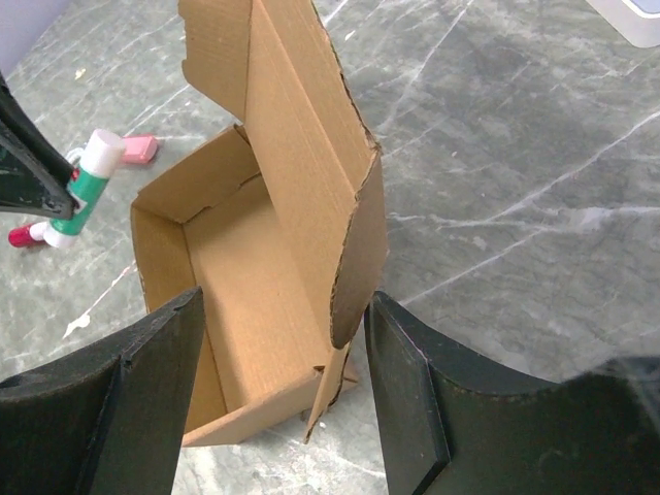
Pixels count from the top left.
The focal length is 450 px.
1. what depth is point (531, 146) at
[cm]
The estimated depth of point (531, 146) from the camera is 26.7 cm.
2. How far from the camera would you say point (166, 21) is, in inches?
Measured from the camera, point (166, 21) is 19.5 in away.
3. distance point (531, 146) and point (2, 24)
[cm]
Measured point to point, point (531, 146) and point (2, 24) are 73.8 cm apart.
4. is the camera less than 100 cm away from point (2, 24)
yes
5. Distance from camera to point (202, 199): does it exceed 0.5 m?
no
